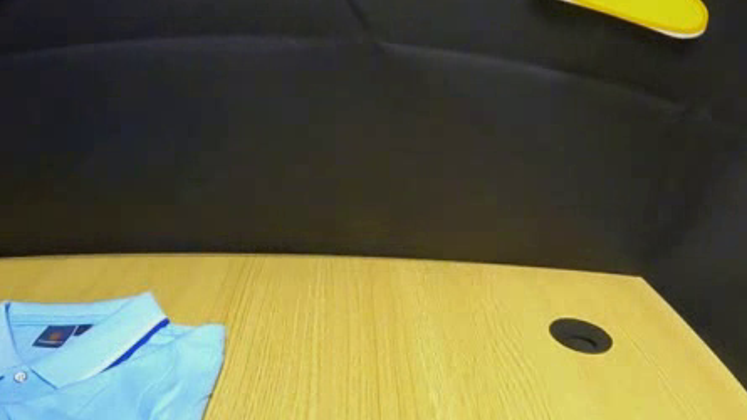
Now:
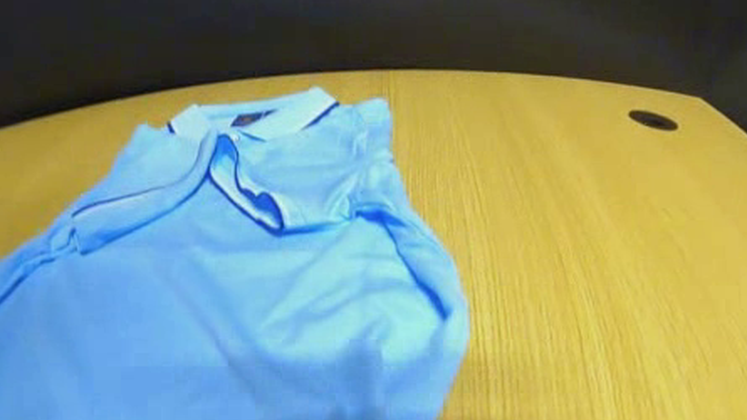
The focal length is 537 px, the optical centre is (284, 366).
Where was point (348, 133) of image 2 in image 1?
[154, 390]
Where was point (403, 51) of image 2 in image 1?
[272, 228]
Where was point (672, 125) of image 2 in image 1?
[602, 340]
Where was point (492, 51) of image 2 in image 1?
[386, 229]
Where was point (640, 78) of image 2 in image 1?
[568, 257]
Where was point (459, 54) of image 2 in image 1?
[342, 233]
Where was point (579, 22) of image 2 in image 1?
[505, 189]
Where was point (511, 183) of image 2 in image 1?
out of view
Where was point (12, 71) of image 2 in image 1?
out of view
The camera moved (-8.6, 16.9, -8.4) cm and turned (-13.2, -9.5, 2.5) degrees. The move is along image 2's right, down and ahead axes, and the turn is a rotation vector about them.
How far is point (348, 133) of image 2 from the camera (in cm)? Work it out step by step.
In image 1: (154, 390)
Lens distortion: too large to triangulate
Estimated depth ~ 43.8 cm
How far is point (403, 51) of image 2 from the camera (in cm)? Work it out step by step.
In image 1: (272, 228)
Lens distortion: too large to triangulate
Estimated depth ~ 53.9 cm
